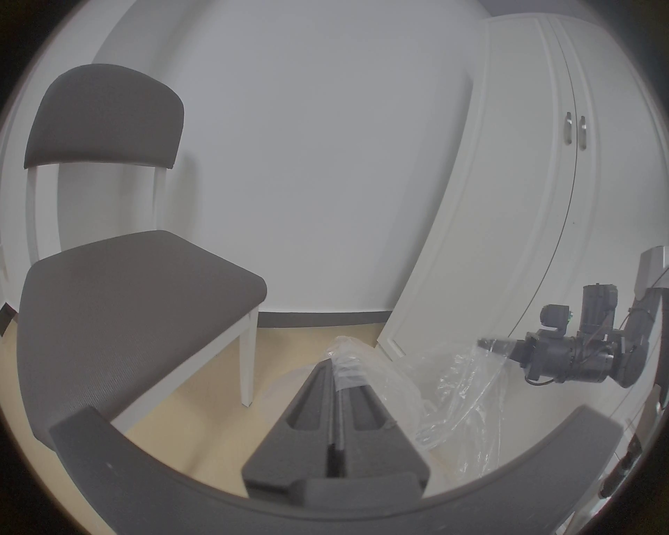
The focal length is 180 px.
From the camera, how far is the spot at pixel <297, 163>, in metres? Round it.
Estimated at 0.54 m.
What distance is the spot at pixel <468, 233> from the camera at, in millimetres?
Approximately 473 mm.
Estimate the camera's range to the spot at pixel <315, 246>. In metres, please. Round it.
Roughly 0.70 m from the viewpoint.
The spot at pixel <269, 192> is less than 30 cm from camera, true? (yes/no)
No
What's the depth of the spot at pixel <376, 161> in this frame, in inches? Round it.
It's roughly 25 in from the lens.
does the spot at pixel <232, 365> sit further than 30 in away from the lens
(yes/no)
No
